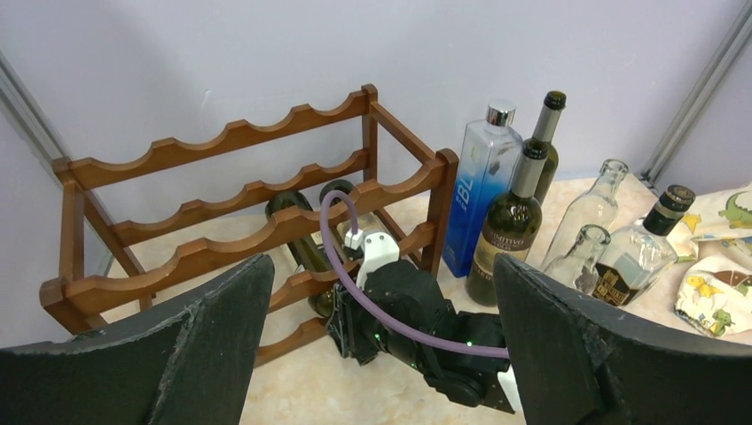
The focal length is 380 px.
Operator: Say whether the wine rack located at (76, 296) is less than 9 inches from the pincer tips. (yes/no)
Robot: No
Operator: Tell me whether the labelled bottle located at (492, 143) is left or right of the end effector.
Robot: Right
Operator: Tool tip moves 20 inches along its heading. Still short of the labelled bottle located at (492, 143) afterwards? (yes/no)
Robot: No
